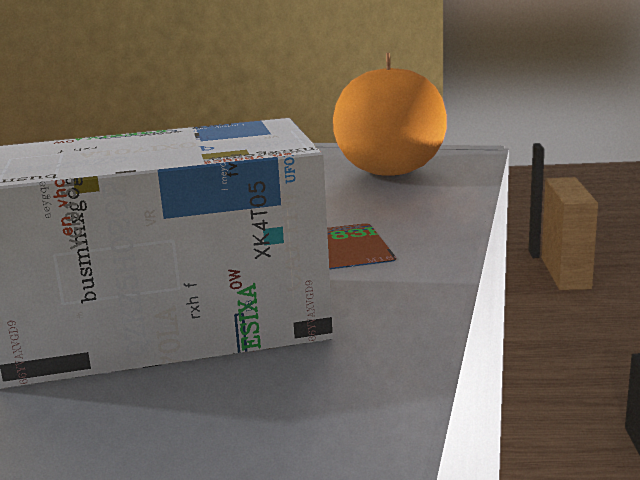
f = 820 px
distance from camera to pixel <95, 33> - 351.4 cm
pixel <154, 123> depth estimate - 384.5 cm
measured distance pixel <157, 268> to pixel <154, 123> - 366.8 cm
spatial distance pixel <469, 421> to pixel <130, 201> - 16.5 cm
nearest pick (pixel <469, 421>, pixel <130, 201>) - pixel <130, 201>
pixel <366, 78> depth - 49.7 cm
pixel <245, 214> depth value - 29.1 cm
